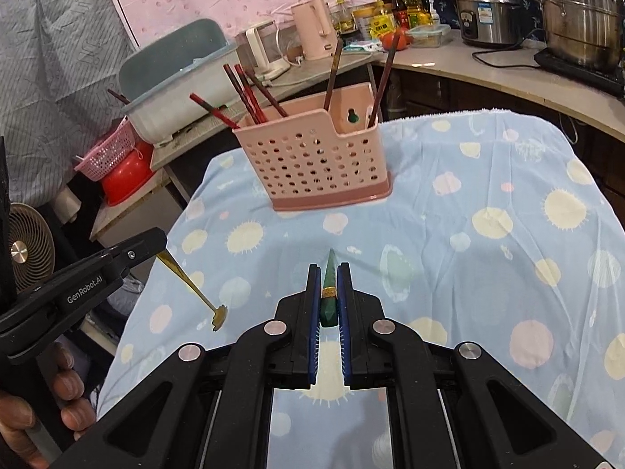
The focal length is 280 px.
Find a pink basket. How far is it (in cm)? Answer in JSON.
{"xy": [311, 160], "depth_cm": 35.4}
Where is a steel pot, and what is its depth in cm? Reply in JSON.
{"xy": [488, 4], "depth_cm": 61.4}
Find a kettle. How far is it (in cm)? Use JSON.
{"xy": [311, 16], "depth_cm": 85.0}
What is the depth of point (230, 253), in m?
0.39
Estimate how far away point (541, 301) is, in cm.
20.0
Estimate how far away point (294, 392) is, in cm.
21.7
